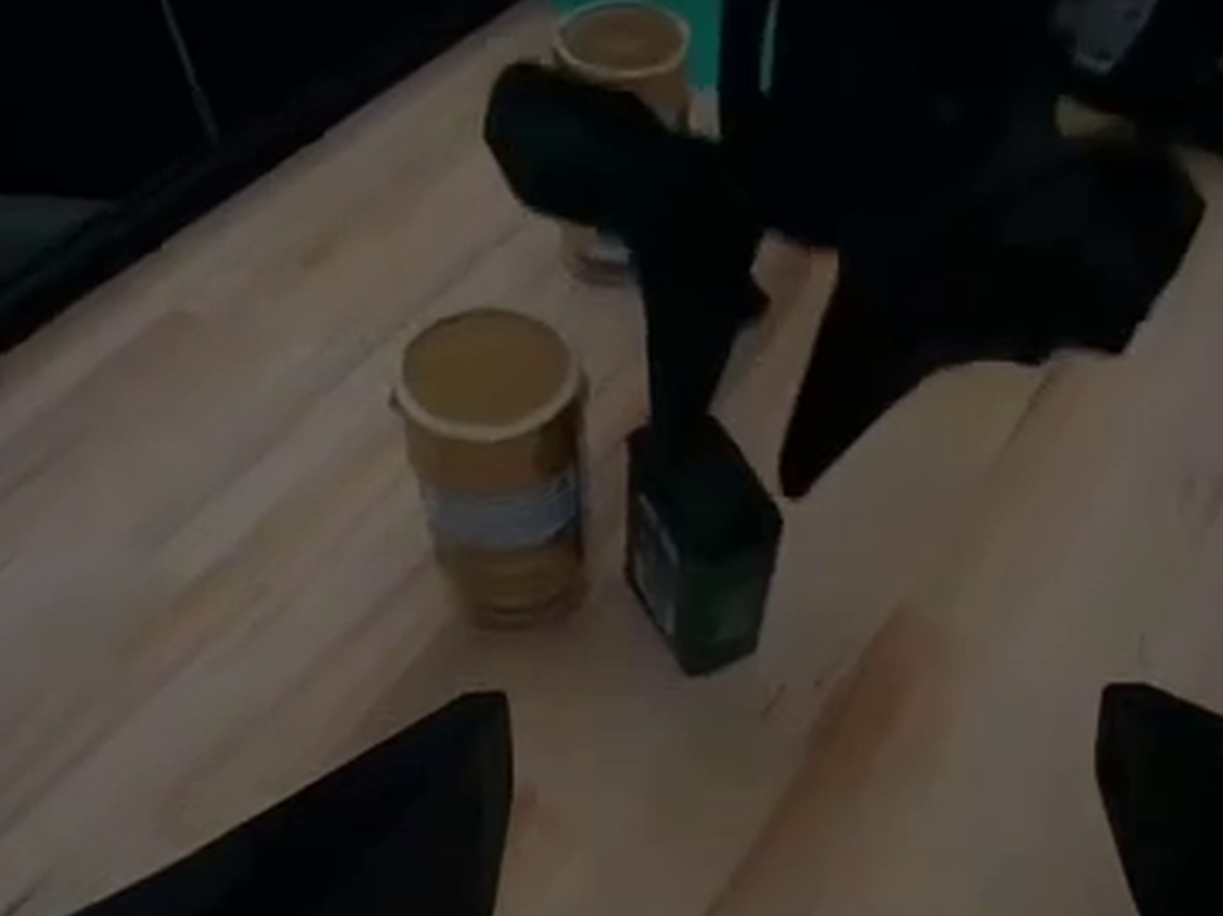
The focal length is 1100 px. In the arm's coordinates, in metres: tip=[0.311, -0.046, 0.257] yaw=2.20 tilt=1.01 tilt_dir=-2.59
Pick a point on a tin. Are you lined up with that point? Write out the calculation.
Tin: pixel (704, 552)
Spot straight below the gripper: below the picture
Gap right in the picture ≈ 0.009 m
Gap up in the picture ≈ 0.158 m
Picture right, in the arm's axes = (cos(yaw), sin(yaw)) = (cos(2.20), sin(2.20)) = (-0.589, 0.808)
Picture up, in the arm's axes = (-sin(yaw), cos(yaw)) = (-0.808, -0.589)
Move = gap right * picture right + gap up * picture up = 0.009 * (-0.589, 0.808) + 0.158 * (-0.808, -0.589) = (-0.133, -0.086) m
Target = tip + move = (0.311, -0.046) + (-0.133, -0.086) = (0.178, -0.132) m
Length of the move = sqrt((-0.133)^2 + (-0.086)^2) = 0.158 m
Lined up (within 0.02 m)? 0.158 >= 0.02, so no
